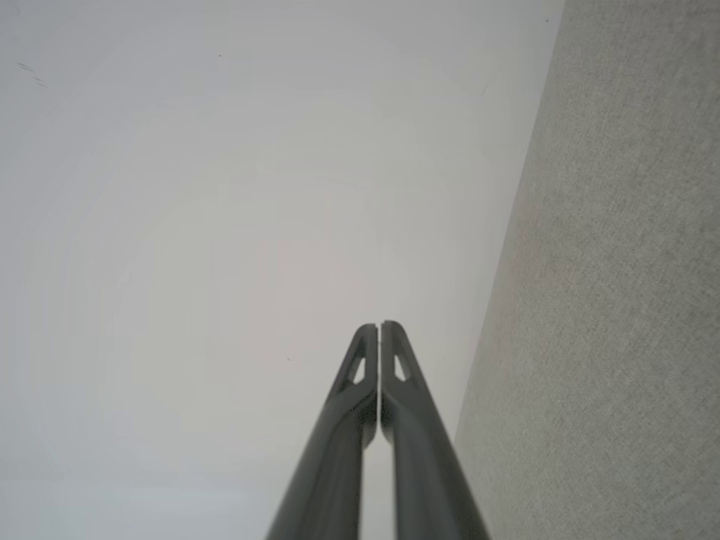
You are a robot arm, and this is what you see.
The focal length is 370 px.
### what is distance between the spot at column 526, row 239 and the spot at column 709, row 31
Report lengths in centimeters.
19.4 cm

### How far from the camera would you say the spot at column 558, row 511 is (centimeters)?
24.7 cm

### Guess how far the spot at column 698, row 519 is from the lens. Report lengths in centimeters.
14.3 cm

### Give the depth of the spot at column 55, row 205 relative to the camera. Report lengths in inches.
21.7 in

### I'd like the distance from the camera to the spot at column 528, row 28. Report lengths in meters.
0.467 m

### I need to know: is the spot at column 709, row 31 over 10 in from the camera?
no

